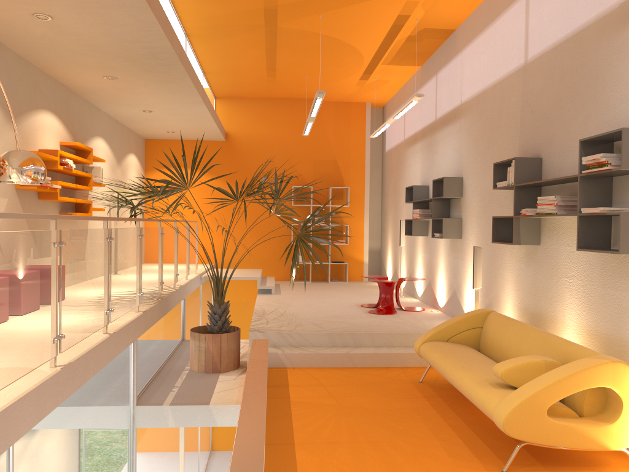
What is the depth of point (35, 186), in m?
5.808
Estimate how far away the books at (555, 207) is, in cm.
432.4
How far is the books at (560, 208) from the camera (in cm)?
432.6
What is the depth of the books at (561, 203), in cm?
432.4
